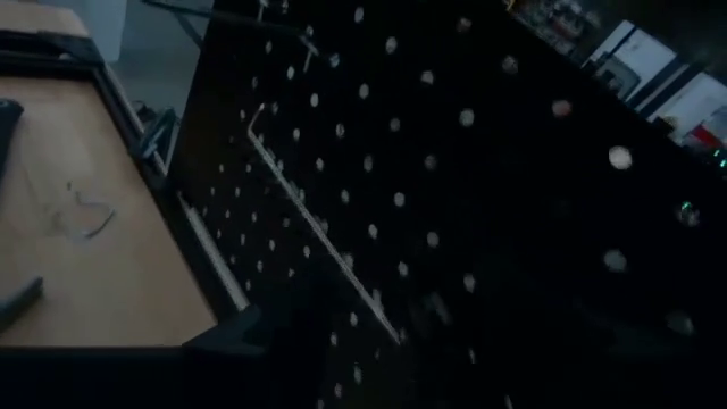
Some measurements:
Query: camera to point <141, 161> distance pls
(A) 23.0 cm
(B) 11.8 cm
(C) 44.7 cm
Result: C
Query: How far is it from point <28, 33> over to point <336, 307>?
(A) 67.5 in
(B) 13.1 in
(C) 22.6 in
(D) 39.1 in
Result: C
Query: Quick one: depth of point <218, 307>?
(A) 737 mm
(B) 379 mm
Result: B
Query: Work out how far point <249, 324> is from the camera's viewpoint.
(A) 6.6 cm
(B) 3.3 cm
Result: A
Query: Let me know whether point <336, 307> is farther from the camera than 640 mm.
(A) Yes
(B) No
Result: B
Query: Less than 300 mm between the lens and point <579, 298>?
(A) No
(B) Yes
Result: B
